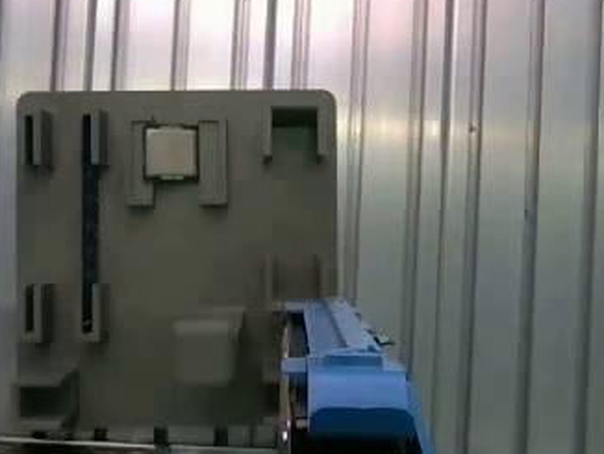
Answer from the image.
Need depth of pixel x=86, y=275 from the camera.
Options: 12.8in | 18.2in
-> 18.2in
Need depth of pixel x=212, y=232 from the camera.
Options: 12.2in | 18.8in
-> 18.8in
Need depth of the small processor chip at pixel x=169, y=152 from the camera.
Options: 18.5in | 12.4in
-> 18.5in
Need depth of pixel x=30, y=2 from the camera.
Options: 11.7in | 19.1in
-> 19.1in
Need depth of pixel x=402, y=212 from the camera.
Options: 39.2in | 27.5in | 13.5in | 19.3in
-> 19.3in
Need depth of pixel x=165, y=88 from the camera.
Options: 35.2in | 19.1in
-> 19.1in
